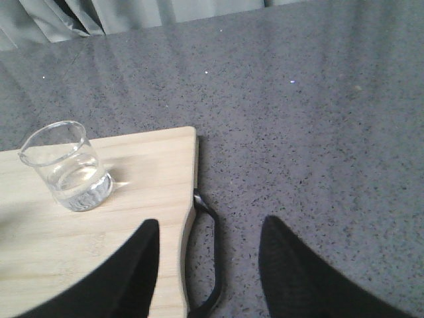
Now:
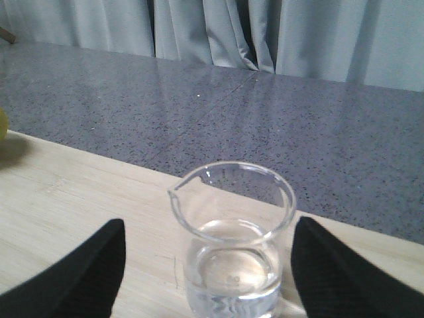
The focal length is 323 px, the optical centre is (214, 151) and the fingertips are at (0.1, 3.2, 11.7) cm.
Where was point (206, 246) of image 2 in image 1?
[61, 177]
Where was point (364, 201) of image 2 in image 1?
[169, 114]
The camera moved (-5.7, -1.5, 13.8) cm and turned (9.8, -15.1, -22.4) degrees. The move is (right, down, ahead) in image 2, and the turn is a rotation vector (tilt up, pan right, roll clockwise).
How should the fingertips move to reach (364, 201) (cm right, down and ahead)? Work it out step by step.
Match in image 1: (169, 114)
Lens distortion: small
Corrected for the turn = (169, 114) rotated by (-9.8, 15.1, 22.4) degrees = (259, 171)
Parallax in x = 259 − 364 = -105 px
Pixels from centre = 259 − 214 = 45 px
Depth = (focal length × move right − pixels from centre × move ahead) ÷ parallax = (323 × (-5.7) − 45 × 13.8) ÷ (-105) = (-1841.1 − 621) ÷ (-105) = -2462.1 ÷ (-105) = 23.4 cm
Right of the camera ≈ 10.7 cm
Down from the camera ≈ 3.6 cm
From the fingertips = (right, down, depth) − fingertips = (10.7, 3.6, 23.4) − (0.1, 3.2, 11.7) = (10.6, 0.4, 11.7) cm
Would the fingertips close on that exact spot? no
